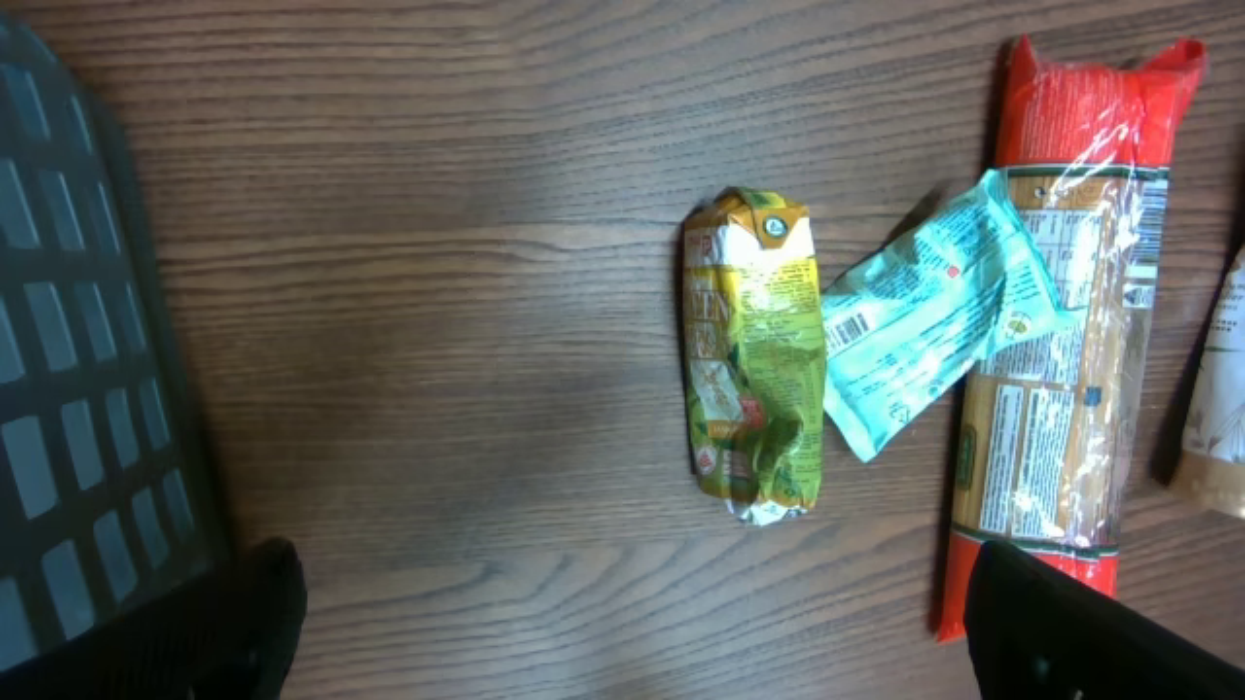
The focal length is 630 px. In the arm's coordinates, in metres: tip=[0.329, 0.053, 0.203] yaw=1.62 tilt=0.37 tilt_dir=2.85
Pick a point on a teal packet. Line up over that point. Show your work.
Teal packet: at (948, 298)
Where the gripper would land: (568, 372)
Offset right in the picture ≈ 0.174 m
Offset up in the picture ≈ 0.037 m
Picture right, in the arm's axes = (cos(yaw), sin(yaw)) = (cos(1.62), sin(1.62)) = (-0.049, 0.999)
Picture up, in the arm's axes = (-sin(yaw), cos(yaw)) = (-0.999, -0.049)
Move = offset right · picture right + offset up · picture up = 0.174 · (-0.049, 0.999) + 0.037 · (-0.999, -0.049) = (-0.045, 0.172) m
New position = tip + move = (0.329, 0.053) + (-0.045, 0.172) = (0.284, 0.225) m
Distance to move = √((-0.045)² + 0.172²) = 0.178 m
Lined up already (within 0.02 m)? 0.178 ≥ 0.02, so no
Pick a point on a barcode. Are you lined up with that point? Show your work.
Barcode: at (1142, 263)
Where the gripper would land: (568, 372)
Offset right in the picture ≈ 0.265 m
Offset up in the picture ≈ 0.054 m
Picture right, in the arm's axes = (cos(yaw), sin(yaw)) = (cos(1.62), sin(1.62)) = (-0.049, 0.999)
Picture up, in the arm's axes = (-sin(yaw), cos(yaw)) = (-0.999, -0.049)
Move = offset right · picture right + offset up · picture up = 0.265 · (-0.049, 0.999) + 0.054 · (-0.999, -0.049) = (-0.067, 0.262) m
New position = tip + move = (0.329, 0.053) + (-0.067, 0.262) = (0.262, 0.315) m
Distance to move = √((-0.067)² + 0.262²) = 0.270 m
Lined up (within 0.02 m)? 0.270 ≥ 0.02, so no
